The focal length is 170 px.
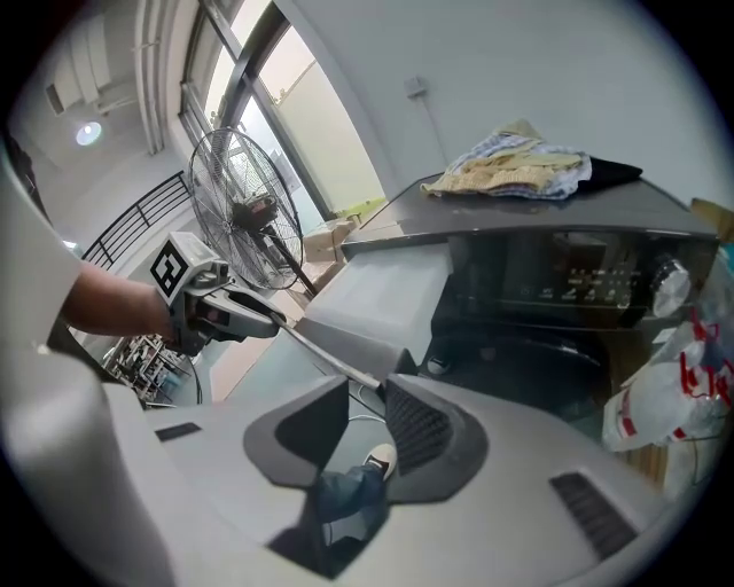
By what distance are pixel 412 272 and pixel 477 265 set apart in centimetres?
7.8

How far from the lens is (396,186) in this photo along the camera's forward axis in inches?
34.52

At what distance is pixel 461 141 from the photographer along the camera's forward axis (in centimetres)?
55.2

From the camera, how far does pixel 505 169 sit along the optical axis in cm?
19.1

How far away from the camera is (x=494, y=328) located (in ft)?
0.693

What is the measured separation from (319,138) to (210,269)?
160.6 cm

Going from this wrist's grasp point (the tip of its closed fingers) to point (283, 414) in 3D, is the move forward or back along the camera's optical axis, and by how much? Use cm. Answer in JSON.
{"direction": "back", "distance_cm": 5.1}

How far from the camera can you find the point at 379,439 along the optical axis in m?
0.699

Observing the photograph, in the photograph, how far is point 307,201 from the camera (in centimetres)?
177.3

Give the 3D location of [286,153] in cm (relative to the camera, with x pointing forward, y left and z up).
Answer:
(137.6, 82.0, 139.2)

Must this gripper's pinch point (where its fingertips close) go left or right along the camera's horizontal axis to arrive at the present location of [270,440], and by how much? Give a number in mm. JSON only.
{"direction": "left", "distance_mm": 25}

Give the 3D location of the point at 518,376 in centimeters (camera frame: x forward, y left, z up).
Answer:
(19.1, -22.3, -12.6)

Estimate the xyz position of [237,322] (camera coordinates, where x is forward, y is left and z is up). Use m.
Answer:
(0.184, 0.161, -0.039)

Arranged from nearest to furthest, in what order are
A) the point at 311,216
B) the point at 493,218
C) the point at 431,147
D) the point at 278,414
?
the point at 278,414 < the point at 493,218 < the point at 431,147 < the point at 311,216

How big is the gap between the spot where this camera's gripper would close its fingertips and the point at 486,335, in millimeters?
210

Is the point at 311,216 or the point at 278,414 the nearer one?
the point at 278,414

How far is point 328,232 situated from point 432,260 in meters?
1.231

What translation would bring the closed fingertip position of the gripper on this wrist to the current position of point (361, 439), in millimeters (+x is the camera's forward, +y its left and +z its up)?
(620, 22, -709)

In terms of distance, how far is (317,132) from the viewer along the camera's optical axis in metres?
1.124

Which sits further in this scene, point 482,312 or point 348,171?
point 348,171

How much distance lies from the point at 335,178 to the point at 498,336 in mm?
1697

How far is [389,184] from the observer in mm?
888

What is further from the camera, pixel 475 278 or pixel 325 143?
pixel 325 143

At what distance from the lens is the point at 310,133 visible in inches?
45.67

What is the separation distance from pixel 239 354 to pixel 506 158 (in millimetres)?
2694

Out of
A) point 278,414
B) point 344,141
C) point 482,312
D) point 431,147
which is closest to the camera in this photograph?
point 278,414

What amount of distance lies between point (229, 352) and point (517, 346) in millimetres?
2927
